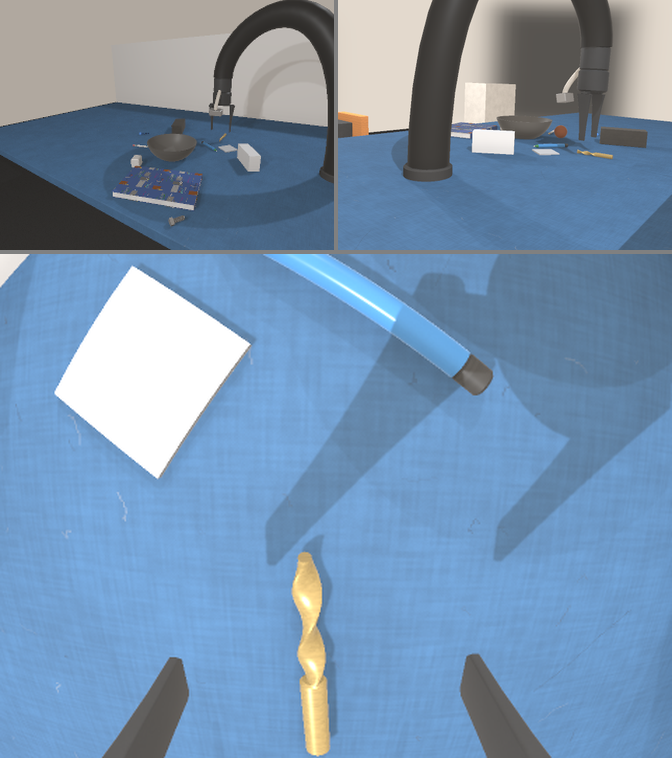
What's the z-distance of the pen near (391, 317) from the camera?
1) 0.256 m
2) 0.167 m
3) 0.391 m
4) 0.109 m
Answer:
4) 0.109 m
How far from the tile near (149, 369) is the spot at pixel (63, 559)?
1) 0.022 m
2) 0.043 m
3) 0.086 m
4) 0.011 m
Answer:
3) 0.086 m
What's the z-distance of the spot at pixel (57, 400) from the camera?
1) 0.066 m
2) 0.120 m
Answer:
2) 0.120 m
